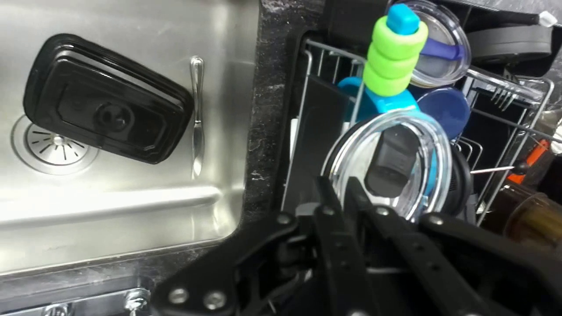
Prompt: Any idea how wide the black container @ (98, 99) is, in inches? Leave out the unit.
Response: 5.6

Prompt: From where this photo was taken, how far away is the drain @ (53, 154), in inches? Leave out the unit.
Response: 20.6

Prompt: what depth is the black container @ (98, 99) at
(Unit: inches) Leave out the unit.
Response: 18.1

